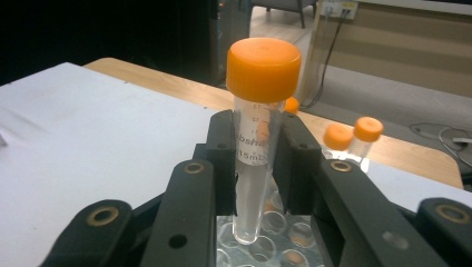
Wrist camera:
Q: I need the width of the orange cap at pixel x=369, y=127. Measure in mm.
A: 20 mm.
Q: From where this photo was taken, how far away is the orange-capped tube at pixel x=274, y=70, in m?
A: 0.061 m.
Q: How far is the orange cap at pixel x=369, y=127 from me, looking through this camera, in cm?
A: 19.6 cm.
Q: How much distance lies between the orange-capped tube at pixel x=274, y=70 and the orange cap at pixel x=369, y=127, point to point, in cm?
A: 16.7 cm.
